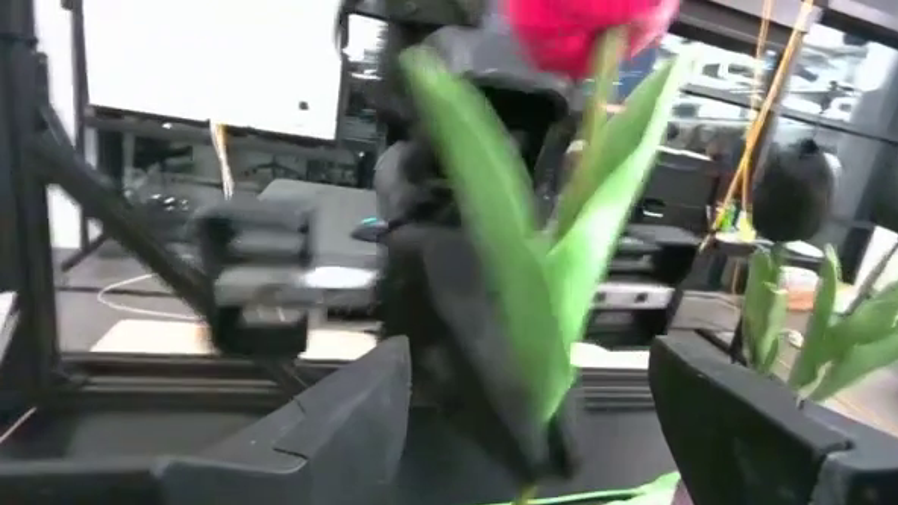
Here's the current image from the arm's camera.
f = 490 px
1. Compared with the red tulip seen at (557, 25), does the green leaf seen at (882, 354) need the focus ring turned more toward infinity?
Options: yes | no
yes
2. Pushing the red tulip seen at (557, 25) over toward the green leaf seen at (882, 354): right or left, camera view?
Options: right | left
right
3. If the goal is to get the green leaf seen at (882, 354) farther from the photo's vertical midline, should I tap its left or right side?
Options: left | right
left
